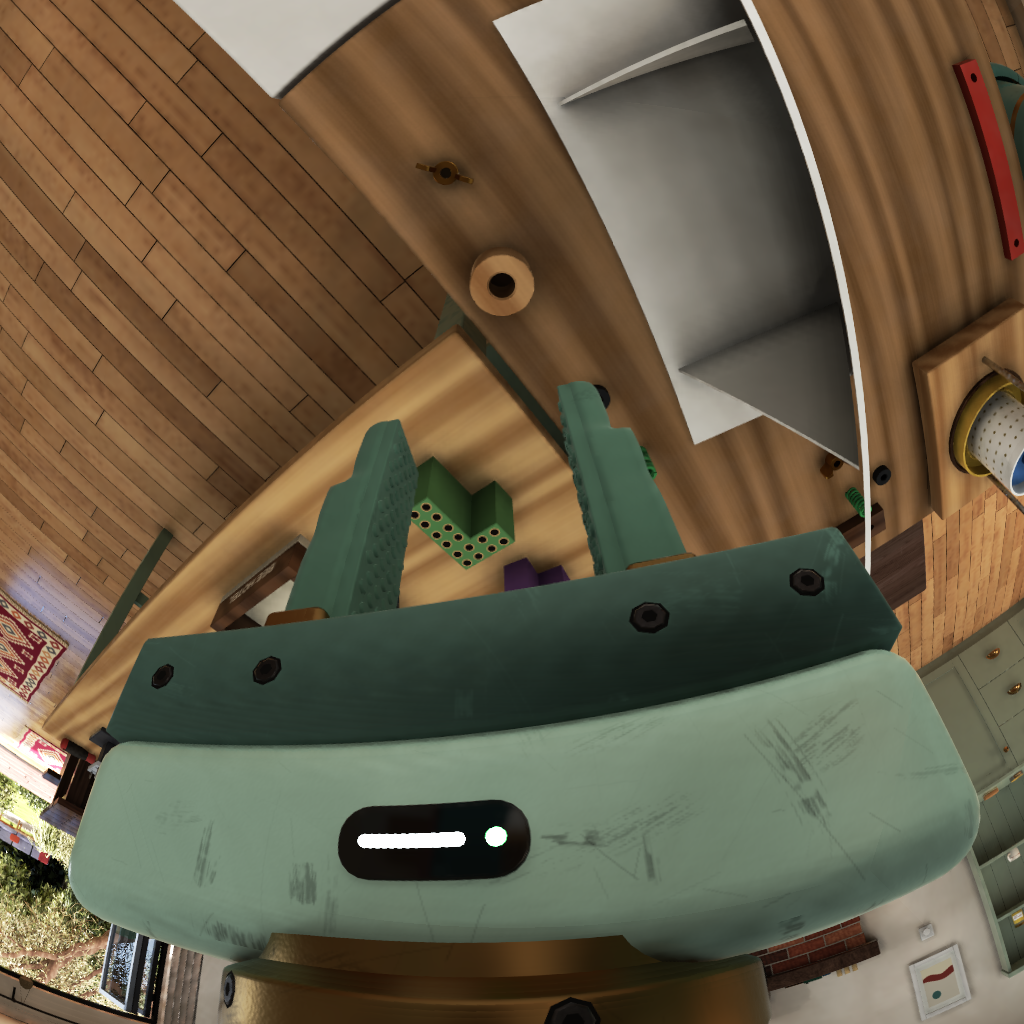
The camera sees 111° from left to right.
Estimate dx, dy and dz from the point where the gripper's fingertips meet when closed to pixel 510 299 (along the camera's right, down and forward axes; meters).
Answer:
(0.007, -0.135, 0.222)

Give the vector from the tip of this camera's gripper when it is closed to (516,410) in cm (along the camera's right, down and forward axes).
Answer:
(1.2, -6.5, 30.3)

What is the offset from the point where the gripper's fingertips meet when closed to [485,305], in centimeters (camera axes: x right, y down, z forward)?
(-1.2, -13.1, 22.5)

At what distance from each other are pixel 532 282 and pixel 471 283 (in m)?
0.045

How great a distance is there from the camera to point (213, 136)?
0.845 meters

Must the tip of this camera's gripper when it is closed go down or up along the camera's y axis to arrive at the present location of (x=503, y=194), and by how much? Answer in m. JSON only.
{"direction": "up", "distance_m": 0.221}

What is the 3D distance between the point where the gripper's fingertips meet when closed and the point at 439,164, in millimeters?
296

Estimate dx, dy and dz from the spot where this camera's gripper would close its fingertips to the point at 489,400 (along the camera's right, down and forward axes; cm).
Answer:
(-1.1, -7.2, 29.6)

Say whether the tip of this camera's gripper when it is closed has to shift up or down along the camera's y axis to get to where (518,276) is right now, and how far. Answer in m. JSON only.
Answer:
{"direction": "up", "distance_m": 0.149}

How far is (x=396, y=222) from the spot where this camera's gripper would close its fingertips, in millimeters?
308

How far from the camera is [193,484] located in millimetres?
1419

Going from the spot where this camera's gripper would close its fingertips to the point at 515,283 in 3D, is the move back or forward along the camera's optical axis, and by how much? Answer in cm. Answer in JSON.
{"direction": "forward", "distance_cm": 21.6}

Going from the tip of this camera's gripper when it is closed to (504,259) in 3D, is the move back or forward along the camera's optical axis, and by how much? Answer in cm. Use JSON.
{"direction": "forward", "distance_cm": 20.3}

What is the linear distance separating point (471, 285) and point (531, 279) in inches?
1.75

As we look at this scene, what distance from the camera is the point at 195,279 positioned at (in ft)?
3.452

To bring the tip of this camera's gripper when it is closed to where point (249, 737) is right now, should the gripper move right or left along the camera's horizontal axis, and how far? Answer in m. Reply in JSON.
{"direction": "left", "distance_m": 0.025}

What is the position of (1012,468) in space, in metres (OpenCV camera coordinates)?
(0.534, -0.046, 0.384)

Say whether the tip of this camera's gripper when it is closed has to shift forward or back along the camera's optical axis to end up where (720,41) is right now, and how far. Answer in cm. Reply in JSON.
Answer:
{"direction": "forward", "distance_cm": 3.9}

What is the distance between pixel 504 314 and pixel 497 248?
56mm

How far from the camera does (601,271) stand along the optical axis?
15.67 inches
